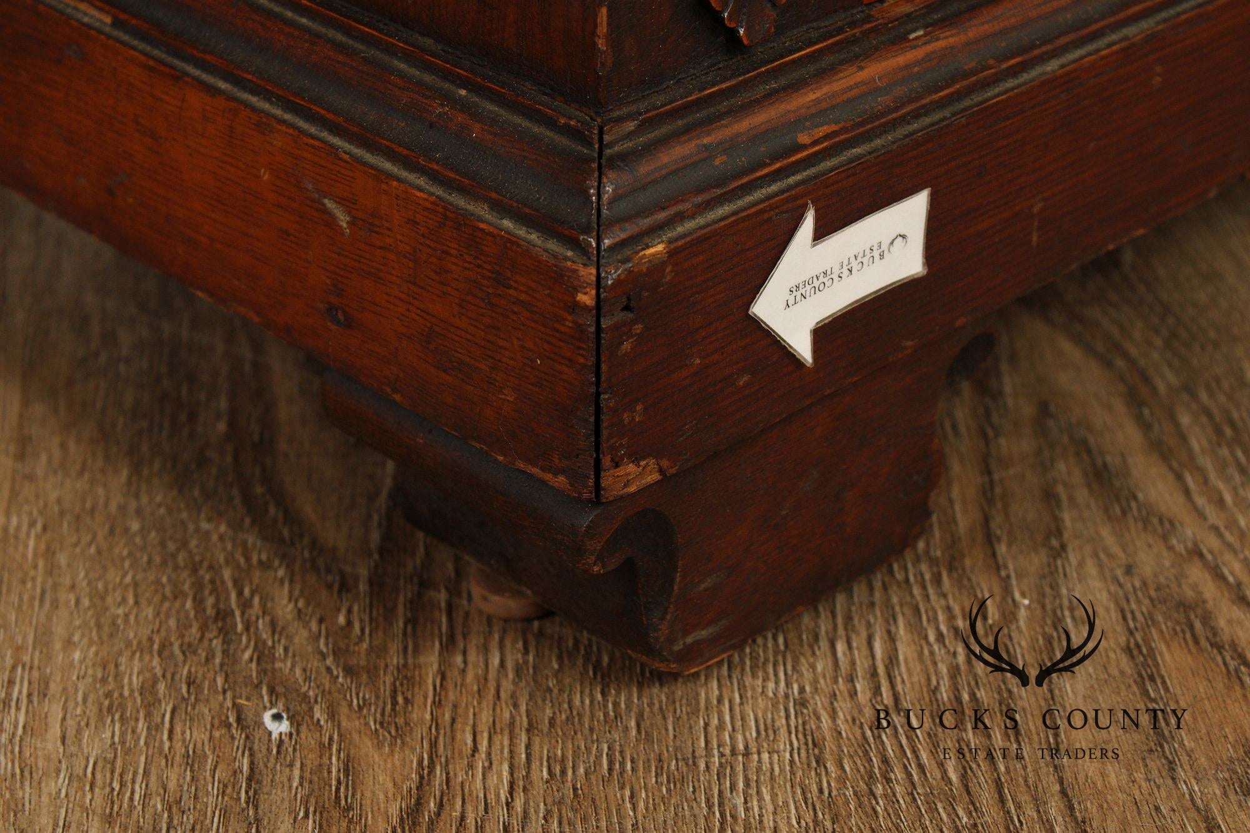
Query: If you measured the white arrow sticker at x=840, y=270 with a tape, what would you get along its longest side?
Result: Around 1.9 inches
